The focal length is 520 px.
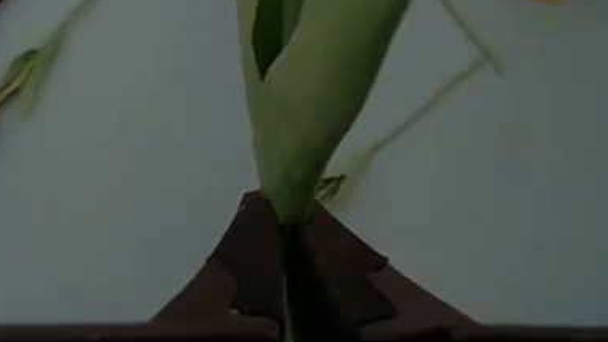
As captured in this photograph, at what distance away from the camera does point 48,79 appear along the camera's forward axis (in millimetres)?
458

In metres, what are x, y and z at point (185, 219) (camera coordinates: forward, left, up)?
(0.405, 0.094, -0.038)

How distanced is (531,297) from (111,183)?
0.33 m

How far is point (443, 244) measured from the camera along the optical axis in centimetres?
42.4

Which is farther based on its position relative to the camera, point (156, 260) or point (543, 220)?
point (543, 220)

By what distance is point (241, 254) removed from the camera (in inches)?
3.06

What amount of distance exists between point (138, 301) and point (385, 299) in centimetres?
33.5

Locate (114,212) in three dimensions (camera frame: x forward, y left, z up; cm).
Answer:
(39.8, 15.0, -3.3)

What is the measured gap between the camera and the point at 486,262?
421 millimetres

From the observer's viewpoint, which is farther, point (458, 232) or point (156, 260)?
point (458, 232)

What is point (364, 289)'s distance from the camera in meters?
0.07

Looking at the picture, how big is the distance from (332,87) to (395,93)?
1.396ft

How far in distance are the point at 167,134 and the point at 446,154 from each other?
0.802ft

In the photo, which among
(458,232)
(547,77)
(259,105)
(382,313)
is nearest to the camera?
(382,313)

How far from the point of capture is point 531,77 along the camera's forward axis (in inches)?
21.05

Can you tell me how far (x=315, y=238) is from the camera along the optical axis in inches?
3.39

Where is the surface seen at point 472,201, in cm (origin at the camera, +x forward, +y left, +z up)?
(44.9, -13.6, -2.4)

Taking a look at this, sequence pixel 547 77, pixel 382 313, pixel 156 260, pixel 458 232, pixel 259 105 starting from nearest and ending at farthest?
1. pixel 382 313
2. pixel 259 105
3. pixel 156 260
4. pixel 458 232
5. pixel 547 77

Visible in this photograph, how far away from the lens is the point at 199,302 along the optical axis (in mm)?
63

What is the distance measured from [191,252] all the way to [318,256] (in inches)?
12.85

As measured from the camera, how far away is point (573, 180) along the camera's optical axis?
473 mm

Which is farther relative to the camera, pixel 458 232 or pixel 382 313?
pixel 458 232

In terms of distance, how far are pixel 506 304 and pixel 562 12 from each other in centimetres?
35.8
